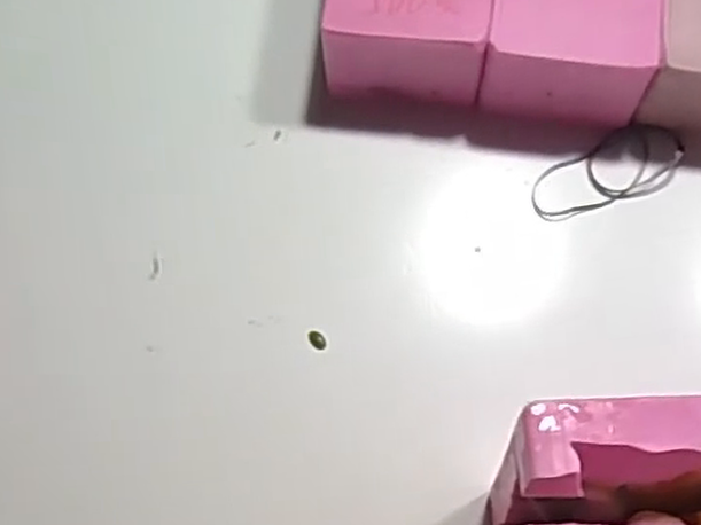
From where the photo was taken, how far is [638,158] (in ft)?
0.879

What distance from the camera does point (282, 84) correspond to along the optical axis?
28.3 centimetres

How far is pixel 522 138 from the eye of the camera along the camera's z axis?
27.1 cm

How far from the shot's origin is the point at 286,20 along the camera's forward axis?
292 millimetres

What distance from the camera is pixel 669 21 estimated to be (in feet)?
0.816

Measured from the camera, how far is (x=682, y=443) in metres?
0.167

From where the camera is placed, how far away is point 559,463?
16.5 cm

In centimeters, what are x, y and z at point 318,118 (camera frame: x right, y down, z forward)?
(-1.0, -4.6, 27.7)

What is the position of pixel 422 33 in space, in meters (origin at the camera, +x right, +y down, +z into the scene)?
(0.022, -0.066, 0.251)

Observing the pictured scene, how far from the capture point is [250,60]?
11.39 inches

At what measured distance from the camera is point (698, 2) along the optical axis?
0.824ft
